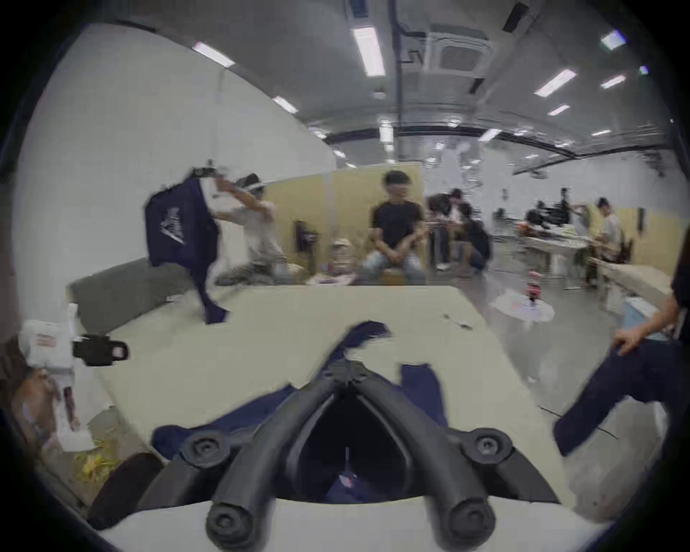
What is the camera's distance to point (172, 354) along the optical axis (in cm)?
58.1

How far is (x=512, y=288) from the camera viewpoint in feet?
6.619

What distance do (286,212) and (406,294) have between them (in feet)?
5.842

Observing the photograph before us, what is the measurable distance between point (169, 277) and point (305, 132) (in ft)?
13.571

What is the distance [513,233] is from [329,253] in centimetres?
745.3

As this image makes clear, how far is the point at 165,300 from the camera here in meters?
1.157

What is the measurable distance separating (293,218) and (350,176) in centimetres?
79.6

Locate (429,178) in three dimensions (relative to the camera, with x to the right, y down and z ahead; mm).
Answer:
(2996, -3454, 6336)

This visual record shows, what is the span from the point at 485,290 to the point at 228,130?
363.5 centimetres

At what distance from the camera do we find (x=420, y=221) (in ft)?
5.420

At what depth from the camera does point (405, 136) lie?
5448 mm

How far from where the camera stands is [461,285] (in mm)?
2364

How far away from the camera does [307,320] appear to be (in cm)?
84.8

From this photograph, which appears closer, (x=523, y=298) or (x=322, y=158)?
(x=523, y=298)

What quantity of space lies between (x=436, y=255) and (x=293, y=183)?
2489 mm

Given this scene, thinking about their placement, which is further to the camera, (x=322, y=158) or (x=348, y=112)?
(x=348, y=112)

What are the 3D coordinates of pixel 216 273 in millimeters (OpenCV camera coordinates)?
(-1302, -30, 1813)

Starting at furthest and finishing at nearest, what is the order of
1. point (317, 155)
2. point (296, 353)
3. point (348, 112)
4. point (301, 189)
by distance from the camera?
1. point (348, 112)
2. point (317, 155)
3. point (301, 189)
4. point (296, 353)

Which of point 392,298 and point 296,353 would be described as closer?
point 296,353

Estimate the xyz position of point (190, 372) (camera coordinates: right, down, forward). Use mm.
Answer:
(-514, 318, 502)

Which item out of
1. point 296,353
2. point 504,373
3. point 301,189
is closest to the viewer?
point 504,373

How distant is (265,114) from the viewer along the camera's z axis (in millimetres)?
2359

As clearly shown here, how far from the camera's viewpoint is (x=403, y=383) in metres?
0.453
